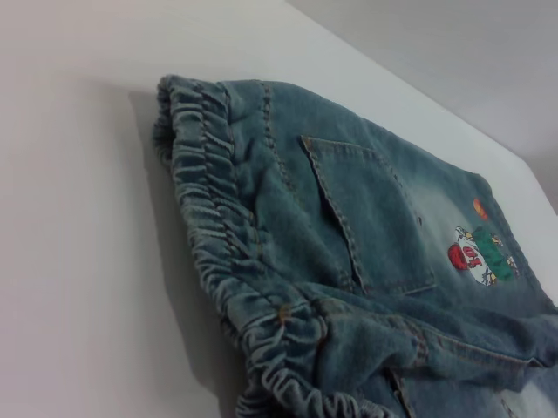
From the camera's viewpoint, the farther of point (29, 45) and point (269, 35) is point (269, 35).
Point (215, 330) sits 26.9 cm from the camera.
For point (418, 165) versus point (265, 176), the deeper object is point (418, 165).
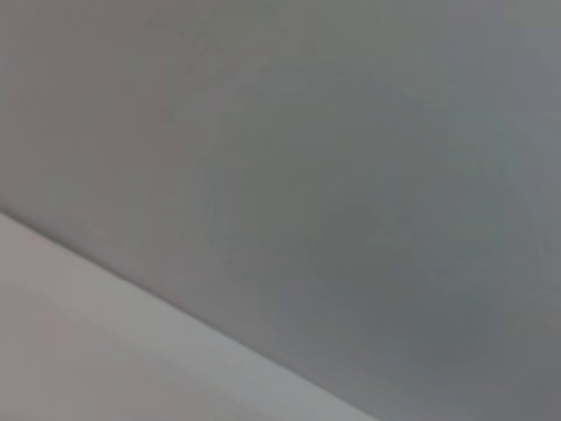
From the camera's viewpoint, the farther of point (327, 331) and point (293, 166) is point (327, 331).
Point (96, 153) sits 34.7 cm from the camera.
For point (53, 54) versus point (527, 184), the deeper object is point (527, 184).
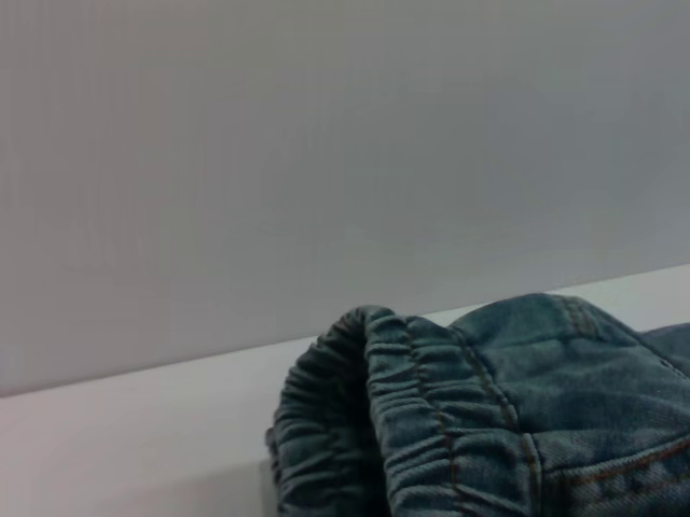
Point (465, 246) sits 41.7 cm from the camera.
